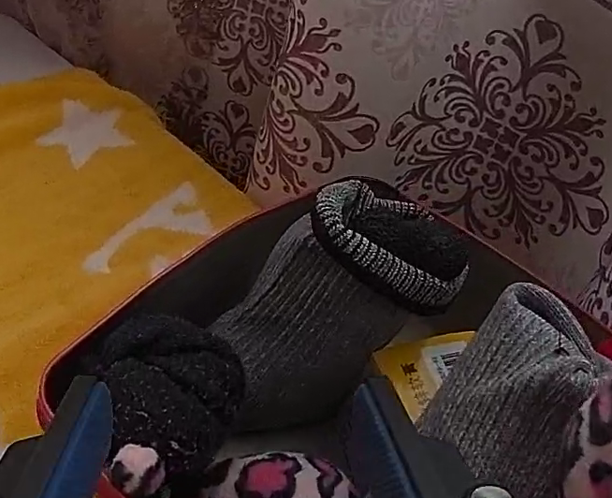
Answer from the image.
Question: What distance is point (217,182) from the camera at?
Answer: About 31.8cm.

Question: How far back from the lens is point (199,177)?
Answer: About 31.7cm.

Question: How far back from the lens is point (335,82)?
Answer: About 24.5cm.

